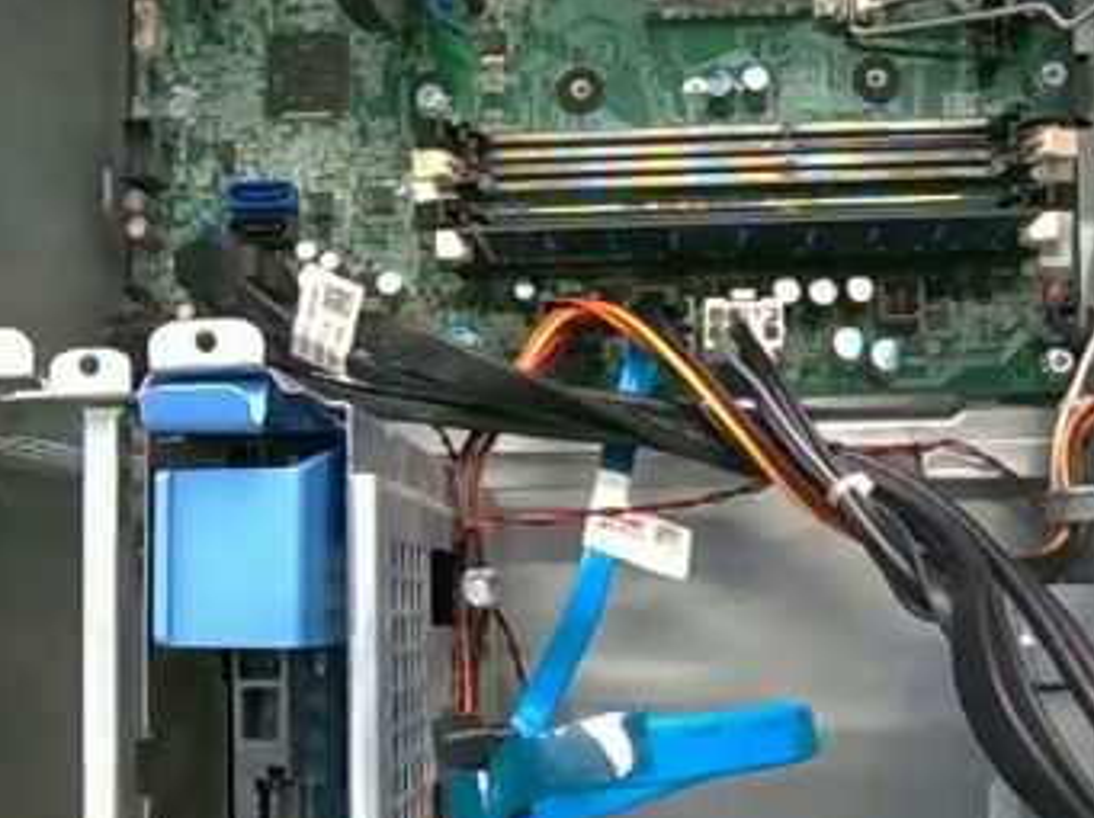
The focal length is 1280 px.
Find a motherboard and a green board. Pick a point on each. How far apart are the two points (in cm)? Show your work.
Motherboard: at (489, 52), depth ≈ 32.7 cm
Green board: at (261, 85), depth ≈ 33.2 cm
Offset across the image ≈ 6.0 cm
Depth offset = 33.2 - 32.7 = 0.5 cm
Distance = √(offset across the image² + depth offset²) = √(6.0² + 0.5²) = 6.0 cm
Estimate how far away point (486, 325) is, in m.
0.33
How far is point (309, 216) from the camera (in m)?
0.33
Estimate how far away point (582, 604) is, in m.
0.27
